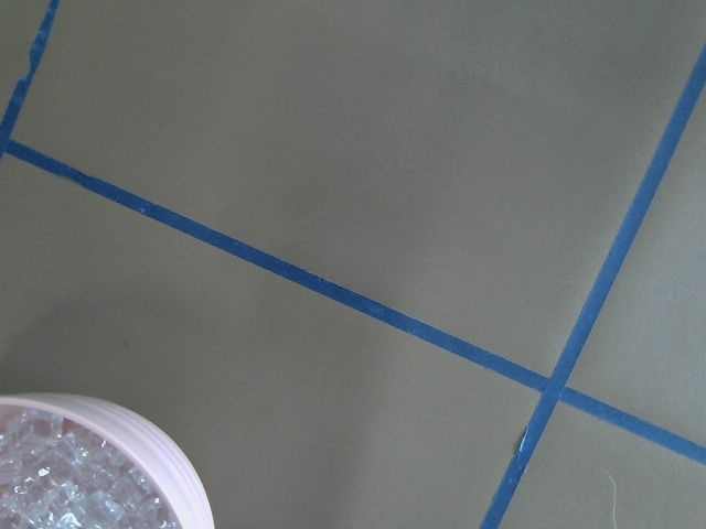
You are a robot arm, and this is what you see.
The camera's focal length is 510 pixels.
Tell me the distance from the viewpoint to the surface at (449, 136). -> approximately 12.7in
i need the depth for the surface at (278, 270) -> approximately 13.1in
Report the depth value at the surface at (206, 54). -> approximately 13.2in
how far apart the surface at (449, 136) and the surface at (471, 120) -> approximately 0.7in
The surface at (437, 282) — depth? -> approximately 12.7in
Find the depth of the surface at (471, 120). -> approximately 12.6in
